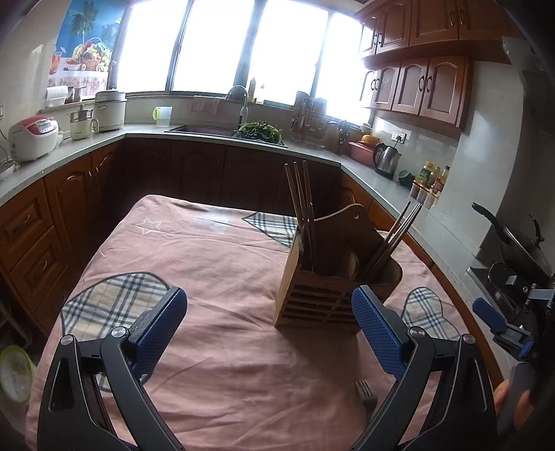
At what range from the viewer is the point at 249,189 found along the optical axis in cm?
133.9

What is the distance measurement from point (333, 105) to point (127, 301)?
2.092 metres

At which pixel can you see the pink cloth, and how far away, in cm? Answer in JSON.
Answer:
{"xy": [215, 264], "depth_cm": 37.1}

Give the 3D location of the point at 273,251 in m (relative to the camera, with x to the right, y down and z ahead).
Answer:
(0.013, 0.049, 0.442)

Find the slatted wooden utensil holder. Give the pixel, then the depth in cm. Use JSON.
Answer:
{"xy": [326, 295], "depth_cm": 24.9}

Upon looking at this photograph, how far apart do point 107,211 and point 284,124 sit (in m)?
1.457

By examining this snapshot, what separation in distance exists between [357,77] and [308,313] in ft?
6.852

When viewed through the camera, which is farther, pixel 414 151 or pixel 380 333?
pixel 414 151

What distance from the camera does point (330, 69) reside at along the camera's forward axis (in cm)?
153.1

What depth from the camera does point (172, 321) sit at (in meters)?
0.091

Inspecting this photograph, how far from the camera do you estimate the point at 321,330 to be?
0.962 ft

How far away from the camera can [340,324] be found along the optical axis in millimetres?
282

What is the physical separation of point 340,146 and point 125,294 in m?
1.700

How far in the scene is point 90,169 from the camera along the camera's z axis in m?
0.811

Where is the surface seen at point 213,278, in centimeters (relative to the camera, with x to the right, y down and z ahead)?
(-8.9, 8.4, 34.4)

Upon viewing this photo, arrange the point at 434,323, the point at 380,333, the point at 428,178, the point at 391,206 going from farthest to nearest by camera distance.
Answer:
the point at 428,178 > the point at 391,206 > the point at 434,323 > the point at 380,333

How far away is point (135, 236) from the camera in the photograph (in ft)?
1.241

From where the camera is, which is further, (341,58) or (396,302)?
(341,58)

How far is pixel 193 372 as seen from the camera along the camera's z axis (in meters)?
0.200
